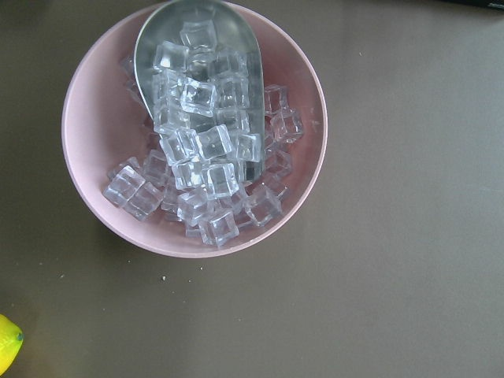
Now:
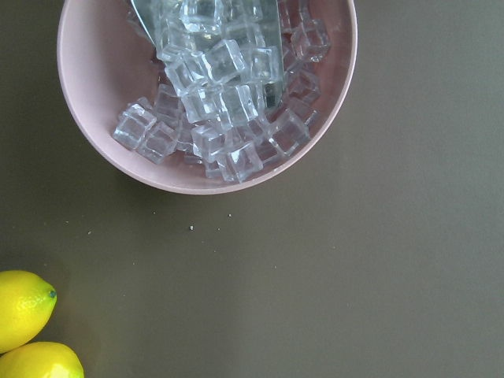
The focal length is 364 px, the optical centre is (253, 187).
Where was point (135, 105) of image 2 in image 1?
[127, 167]
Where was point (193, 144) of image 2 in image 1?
[177, 207]
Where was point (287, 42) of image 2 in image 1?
[267, 124]
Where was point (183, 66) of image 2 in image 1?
[177, 140]
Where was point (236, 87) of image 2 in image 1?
[223, 166]
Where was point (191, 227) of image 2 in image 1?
[164, 278]
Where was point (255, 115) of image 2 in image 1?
[236, 189]
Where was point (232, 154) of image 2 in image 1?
[213, 222]
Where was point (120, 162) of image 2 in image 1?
[111, 221]
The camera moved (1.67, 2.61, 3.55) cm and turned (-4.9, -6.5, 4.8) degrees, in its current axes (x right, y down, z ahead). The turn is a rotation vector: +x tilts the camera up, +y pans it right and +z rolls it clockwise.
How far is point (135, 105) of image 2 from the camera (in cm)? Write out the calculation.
In image 1: (127, 167)
Lens distortion: small
Without the rotation = (127, 167) rotated by (4.9, 6.5, -4.8) degrees = (168, 145)
Disparity in y = 145 - 105 = 40 px
Pixels from centre = 145 - 187 = -42 px
Depth = (focal length * move down - pixels from centre * move ahead) / disparity = (364 * 2.61 - (-42) * 3.55) / 40 = (950.04 - (-149.1)) / 40 = 1099.14 / 40 = 27.5 cm
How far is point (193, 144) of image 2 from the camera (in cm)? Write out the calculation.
In image 1: (177, 207)
Lens distortion: small
Without the rotation = (177, 207) rotated by (4.9, 6.5, -4.8) degrees = (220, 180)
Disparity in y = 180 - 144 = 36 px
Pixels from centre = 180 - 187 = -7 px
Depth = (focal length * move down - pixels from centre * move ahead) / disparity = (364 * 2.61 - (-7) * 3.55) / 36 = (950.04 - (-24.85)) / 36 = 974.89 / 36 = 27.1 cm
